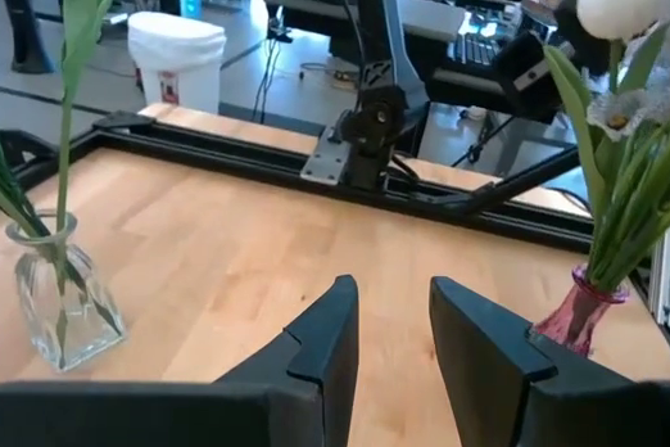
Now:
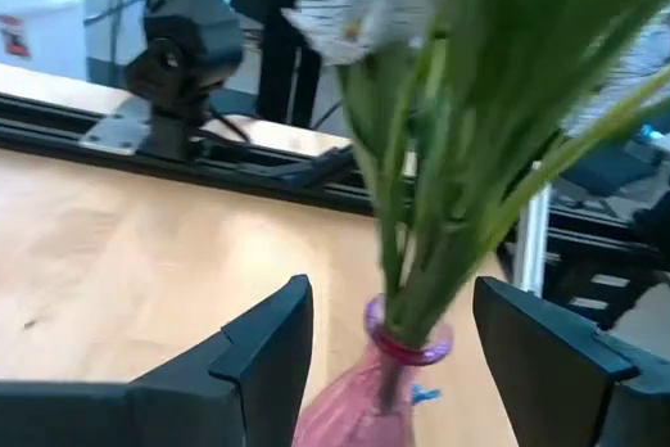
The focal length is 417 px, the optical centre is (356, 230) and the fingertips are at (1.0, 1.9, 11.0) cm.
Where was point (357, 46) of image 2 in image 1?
[620, 133]
